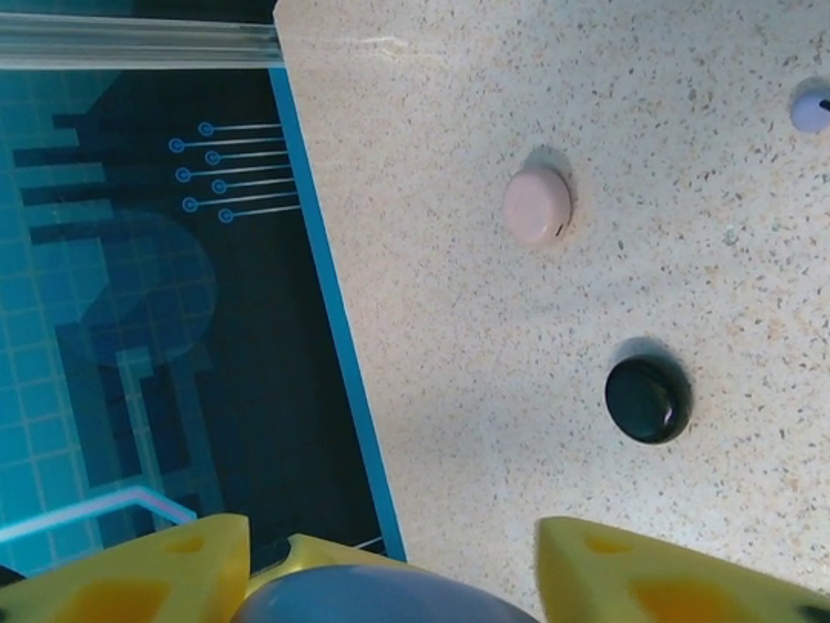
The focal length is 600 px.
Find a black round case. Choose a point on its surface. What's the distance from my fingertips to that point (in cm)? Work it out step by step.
Where the fingertips would meet: at (397, 543), depth ~ 9.3 cm
Black round case: at (648, 399), depth ~ 31.9 cm
Ahead = object depth - fingertip depth = 31.9 - 9.3 = 22.6 cm
Right of the fingertips ~ 13.7 cm
Down from the fingertips ~ 0.7 cm
Total distance = sqrt(ahead**2 + right**2 + down**2) = sqrt(22.6**2 + 13.7**2 + 0.7**2) = 26.4 cm
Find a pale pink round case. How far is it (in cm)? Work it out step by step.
Pixel: (537, 204)
Edge pixels: (537, 169), (537, 244)
Span in pixels = 244 - 169 = 75 px
Physical span ~ 4.5 cm
Depth = focal length * physical span / span in pixels = 600 * 4.5 / 75 = 36.0 cm
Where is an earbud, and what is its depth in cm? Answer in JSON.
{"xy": [829, 111], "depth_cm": 22.8}
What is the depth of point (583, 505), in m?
0.406
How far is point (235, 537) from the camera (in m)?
0.082
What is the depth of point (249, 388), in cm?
70.6
